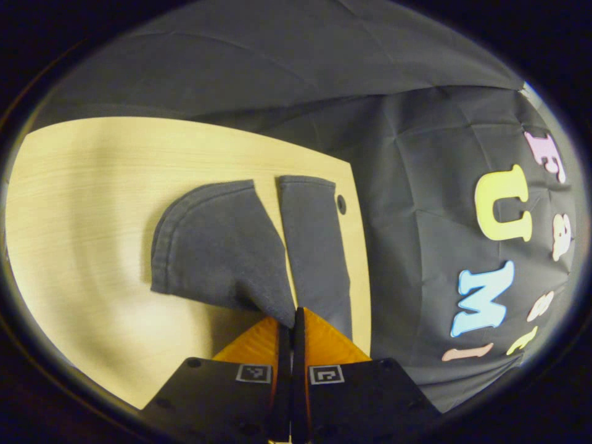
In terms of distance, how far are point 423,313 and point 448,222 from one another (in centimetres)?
48.1

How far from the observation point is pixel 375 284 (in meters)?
0.815

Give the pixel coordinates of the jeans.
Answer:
[226,246]

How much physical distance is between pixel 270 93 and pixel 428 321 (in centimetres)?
143.2

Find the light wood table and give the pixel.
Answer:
(84, 184)

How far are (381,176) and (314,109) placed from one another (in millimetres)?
616

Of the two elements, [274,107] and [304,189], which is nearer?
[304,189]

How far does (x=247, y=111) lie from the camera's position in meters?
0.874

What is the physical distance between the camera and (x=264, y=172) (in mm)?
354

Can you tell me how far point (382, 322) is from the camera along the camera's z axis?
775 mm

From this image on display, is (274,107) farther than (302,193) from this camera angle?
Yes

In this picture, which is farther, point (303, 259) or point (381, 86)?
point (381, 86)

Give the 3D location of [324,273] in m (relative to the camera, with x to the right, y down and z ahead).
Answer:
(0.067, 0.136, 0.442)

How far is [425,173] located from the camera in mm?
720

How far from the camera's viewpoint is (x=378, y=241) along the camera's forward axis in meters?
0.824

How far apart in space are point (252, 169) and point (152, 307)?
0.945ft

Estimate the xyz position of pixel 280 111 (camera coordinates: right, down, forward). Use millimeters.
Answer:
(-84, -719, 970)

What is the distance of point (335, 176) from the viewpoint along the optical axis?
1.923ft

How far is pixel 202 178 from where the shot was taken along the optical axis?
250 millimetres
